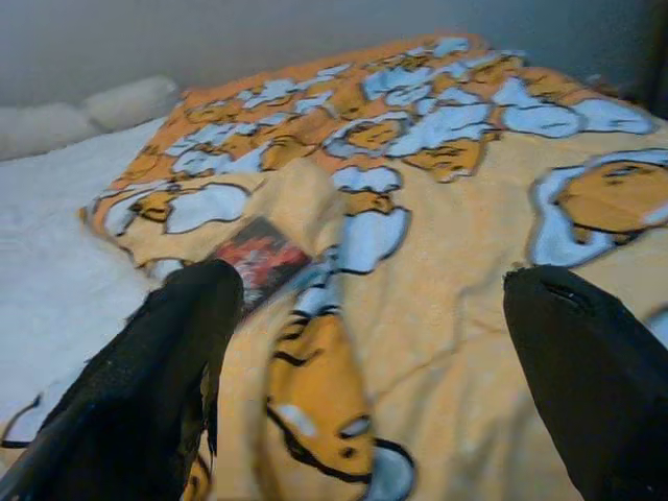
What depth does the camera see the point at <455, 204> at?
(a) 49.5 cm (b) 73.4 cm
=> (a) 49.5 cm
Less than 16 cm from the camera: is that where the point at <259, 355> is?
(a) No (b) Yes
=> (a) No
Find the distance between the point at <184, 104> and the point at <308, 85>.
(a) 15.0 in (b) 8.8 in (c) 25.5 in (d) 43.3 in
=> (a) 15.0 in
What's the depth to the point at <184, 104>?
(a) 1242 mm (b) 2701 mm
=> (a) 1242 mm
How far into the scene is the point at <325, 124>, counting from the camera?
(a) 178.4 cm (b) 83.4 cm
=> (b) 83.4 cm
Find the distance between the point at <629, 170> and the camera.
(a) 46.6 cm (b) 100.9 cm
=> (a) 46.6 cm
